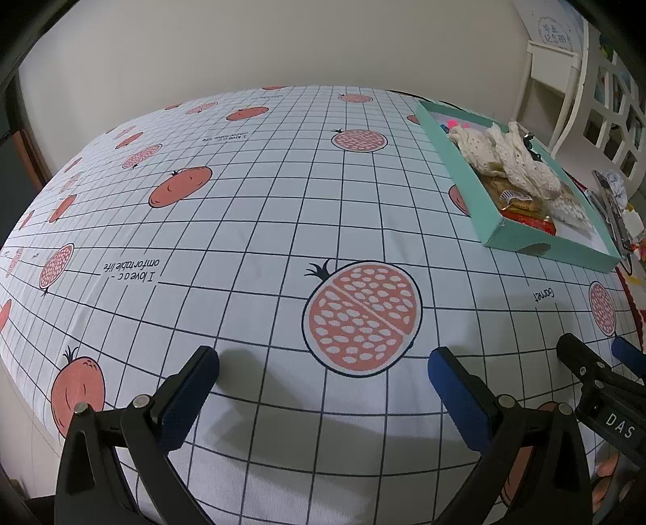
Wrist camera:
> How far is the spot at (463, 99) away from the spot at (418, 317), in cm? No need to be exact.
About 68 cm.
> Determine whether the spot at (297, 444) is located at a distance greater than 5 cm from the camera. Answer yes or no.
Yes.
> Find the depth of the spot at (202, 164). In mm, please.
About 230 mm.
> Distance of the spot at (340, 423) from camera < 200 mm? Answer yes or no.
Yes.
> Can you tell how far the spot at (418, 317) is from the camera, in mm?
About 129 mm.
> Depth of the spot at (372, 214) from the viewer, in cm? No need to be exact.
About 18 cm.
